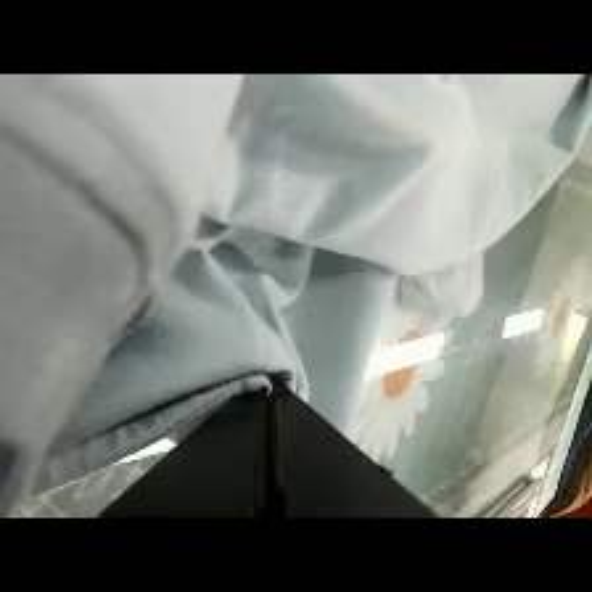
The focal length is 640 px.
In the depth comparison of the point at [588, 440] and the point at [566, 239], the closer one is the point at [566, 239].
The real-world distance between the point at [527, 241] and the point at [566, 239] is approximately 97 millimetres.
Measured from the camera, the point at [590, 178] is 507 millimetres away.
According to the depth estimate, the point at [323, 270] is 229 millimetres from the camera.
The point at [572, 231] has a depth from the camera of 516 millimetres.
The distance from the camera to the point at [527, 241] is 436 millimetres.
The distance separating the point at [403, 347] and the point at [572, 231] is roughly 268 millimetres.
